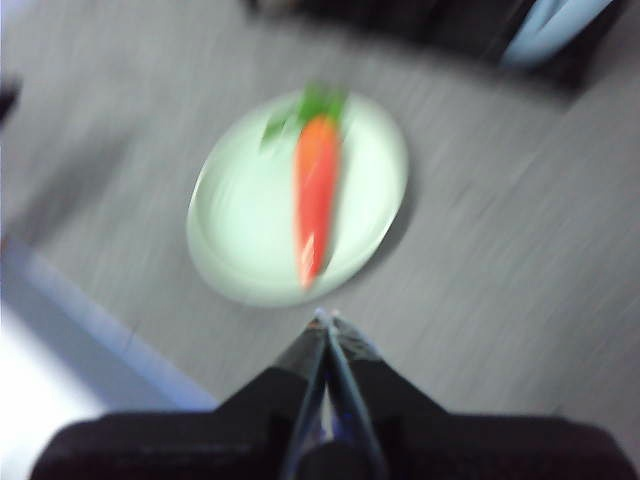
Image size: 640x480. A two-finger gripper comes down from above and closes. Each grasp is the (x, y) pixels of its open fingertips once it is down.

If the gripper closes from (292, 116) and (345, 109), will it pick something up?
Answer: No

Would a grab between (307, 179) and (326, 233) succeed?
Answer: No

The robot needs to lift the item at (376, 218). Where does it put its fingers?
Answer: [[289, 193], [347, 186]]

